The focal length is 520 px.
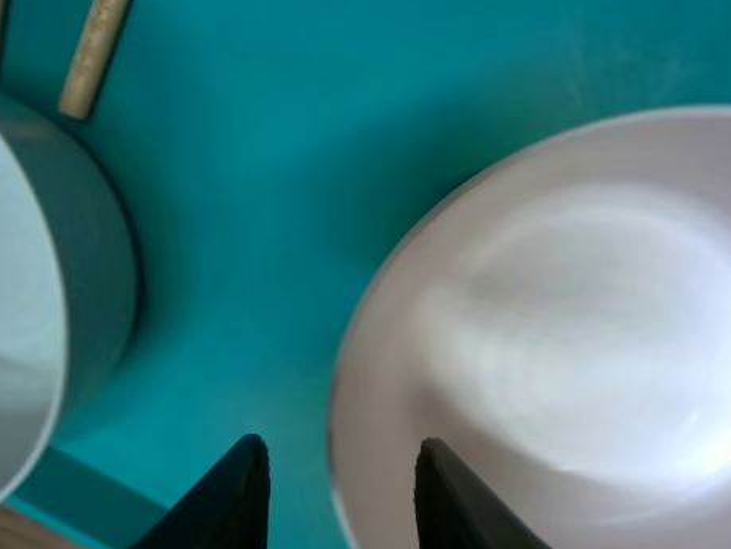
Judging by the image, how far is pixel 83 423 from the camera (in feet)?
0.543

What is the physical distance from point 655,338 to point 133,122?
15.0cm

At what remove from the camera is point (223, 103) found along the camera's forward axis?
0.140 m

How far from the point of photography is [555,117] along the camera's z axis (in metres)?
0.130

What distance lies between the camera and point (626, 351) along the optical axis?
132mm

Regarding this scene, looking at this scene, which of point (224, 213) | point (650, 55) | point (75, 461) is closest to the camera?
point (650, 55)

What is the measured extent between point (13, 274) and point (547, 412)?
161 mm

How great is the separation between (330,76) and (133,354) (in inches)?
4.02

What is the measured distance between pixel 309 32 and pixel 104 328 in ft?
0.303

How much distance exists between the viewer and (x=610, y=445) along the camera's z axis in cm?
13.8

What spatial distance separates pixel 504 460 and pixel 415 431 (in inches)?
1.21

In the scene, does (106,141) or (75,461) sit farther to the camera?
(75,461)

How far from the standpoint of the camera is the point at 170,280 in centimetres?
15.2

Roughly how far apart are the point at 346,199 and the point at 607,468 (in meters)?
0.099

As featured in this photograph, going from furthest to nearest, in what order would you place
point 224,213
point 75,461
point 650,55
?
point 75,461 → point 224,213 → point 650,55

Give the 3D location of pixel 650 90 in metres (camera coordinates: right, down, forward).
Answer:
(0.068, -0.044, 0.126)

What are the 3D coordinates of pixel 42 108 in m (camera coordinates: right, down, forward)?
(-0.095, -0.049, 0.147)

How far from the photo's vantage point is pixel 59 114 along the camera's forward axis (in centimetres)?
14.6

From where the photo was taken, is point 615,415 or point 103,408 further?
point 103,408

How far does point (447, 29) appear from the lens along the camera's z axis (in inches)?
5.10

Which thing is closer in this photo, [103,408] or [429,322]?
[429,322]

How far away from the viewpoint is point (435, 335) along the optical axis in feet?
0.418

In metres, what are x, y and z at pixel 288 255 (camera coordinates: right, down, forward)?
(-0.022, -0.005, 0.145)
